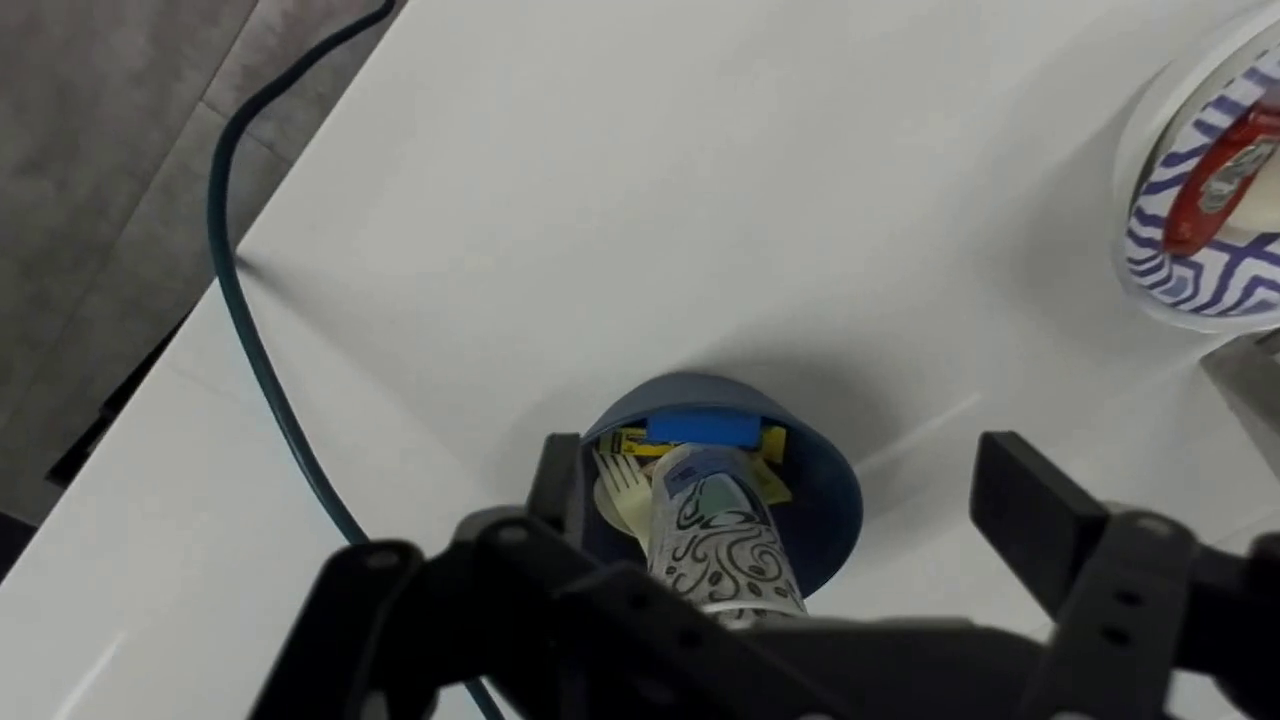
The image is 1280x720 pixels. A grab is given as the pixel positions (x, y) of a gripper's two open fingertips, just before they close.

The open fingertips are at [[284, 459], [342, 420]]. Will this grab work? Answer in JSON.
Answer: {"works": true}

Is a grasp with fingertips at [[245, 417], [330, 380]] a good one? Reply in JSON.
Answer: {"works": true}

